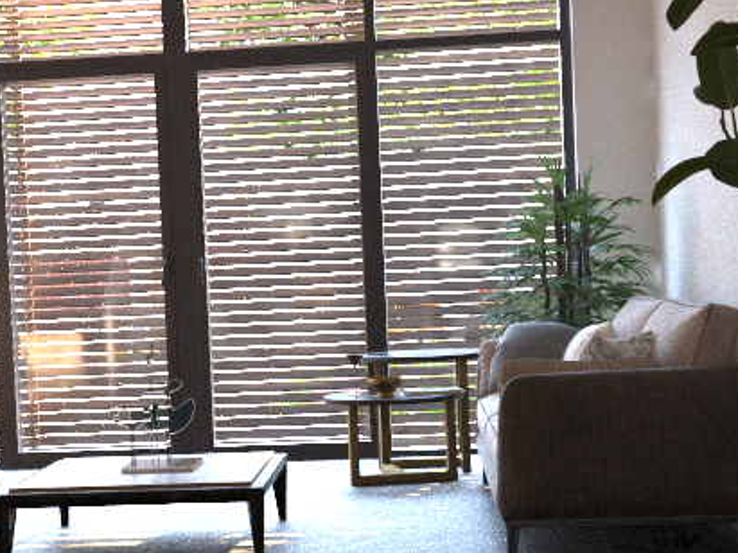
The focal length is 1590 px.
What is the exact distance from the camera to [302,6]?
9.35 meters

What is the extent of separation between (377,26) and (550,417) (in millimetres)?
4112

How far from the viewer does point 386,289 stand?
9343 millimetres

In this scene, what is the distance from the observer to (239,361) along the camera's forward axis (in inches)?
369

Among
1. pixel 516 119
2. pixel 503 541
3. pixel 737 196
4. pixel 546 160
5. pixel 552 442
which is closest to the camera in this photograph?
pixel 552 442

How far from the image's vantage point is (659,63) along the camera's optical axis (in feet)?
29.2

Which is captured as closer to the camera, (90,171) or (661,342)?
(661,342)

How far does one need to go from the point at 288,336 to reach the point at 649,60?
2.58m

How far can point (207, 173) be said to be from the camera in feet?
30.8

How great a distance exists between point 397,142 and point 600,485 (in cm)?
394

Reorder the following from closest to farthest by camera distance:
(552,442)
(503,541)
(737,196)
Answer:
1. (552,442)
2. (503,541)
3. (737,196)

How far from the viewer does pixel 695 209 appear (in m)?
7.91

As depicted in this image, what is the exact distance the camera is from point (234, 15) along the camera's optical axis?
30.7ft

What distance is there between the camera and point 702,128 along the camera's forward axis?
301 inches

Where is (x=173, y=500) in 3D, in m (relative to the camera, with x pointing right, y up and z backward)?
(-0.74, -0.85, -5.97)

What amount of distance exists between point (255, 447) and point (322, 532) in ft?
8.83

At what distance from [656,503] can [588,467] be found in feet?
0.90

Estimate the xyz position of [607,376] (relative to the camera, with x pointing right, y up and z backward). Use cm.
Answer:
(86, -36, -580)

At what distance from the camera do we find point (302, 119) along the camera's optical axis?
9353 mm

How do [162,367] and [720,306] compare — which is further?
[162,367]

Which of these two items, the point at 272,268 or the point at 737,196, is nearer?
the point at 737,196

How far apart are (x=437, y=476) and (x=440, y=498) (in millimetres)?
619

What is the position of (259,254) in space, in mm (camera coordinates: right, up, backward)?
(-648, 131, -9368)
